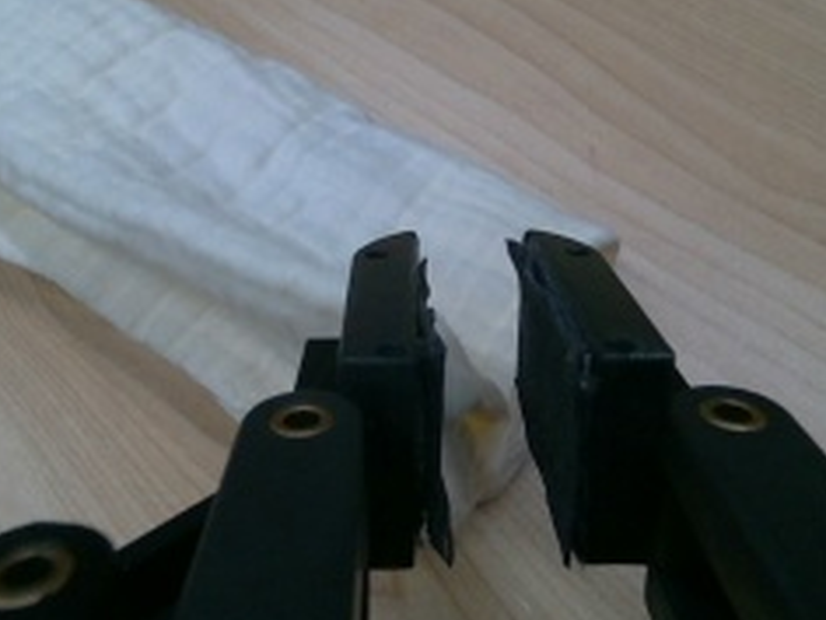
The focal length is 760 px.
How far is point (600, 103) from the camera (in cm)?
19.5
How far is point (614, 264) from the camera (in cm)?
16.9
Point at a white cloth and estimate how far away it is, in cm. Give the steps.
Location: (145, 162)
Edge pixels: (35, 271), (165, 15)
Apparent span = sqrt((165 - 35)^2 + (271 - 15)^2) = 287 px
Physical span ≈ 7.3 cm
Depth = focal length * physical span / apparent span = 760 * 7.3 / 287 = 19.3 cm
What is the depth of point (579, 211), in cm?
17.7
